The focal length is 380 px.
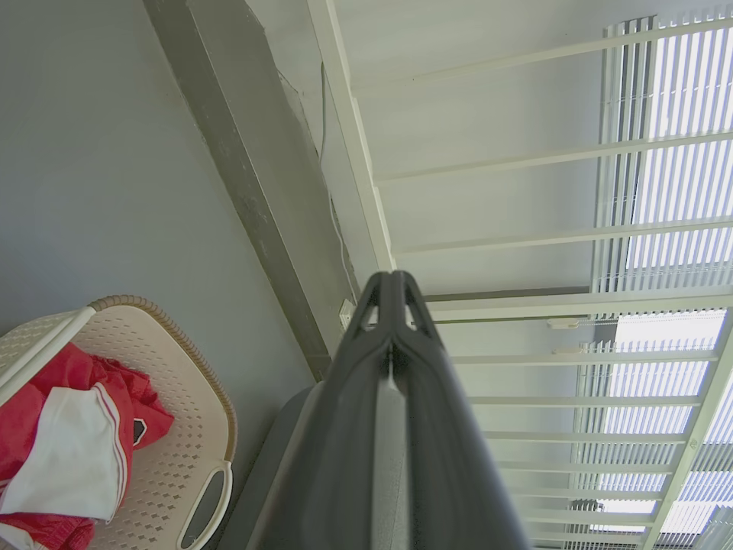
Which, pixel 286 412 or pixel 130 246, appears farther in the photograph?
pixel 286 412

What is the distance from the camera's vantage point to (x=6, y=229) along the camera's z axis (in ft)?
1.263

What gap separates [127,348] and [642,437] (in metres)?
1.324

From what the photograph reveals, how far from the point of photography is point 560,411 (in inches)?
45.60

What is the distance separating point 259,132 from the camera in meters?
0.721

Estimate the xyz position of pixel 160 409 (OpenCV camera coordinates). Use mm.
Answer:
(-266, 174, 487)

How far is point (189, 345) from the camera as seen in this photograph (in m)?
0.433

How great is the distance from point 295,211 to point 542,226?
0.617 m

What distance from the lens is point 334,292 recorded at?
1019 mm

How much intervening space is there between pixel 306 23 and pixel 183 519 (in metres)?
0.873

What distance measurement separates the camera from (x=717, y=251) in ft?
2.657

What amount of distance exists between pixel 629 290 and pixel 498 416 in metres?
0.579

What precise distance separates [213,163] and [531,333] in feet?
3.185

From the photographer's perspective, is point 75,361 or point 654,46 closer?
point 75,361

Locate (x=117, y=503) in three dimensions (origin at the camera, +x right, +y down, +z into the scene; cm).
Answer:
(-27.5, 25.4, 41.3)

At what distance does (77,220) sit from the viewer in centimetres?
45.6

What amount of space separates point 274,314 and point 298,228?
20.4 centimetres

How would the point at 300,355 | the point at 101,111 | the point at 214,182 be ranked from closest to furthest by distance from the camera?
1. the point at 101,111
2. the point at 214,182
3. the point at 300,355

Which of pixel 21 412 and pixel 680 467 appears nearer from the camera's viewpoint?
pixel 21 412

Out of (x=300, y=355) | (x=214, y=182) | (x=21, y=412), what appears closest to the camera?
(x=21, y=412)

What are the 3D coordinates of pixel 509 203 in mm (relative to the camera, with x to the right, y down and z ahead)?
(358, -179, 917)

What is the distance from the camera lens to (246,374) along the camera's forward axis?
29.60 inches

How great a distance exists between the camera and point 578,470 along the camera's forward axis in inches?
47.51
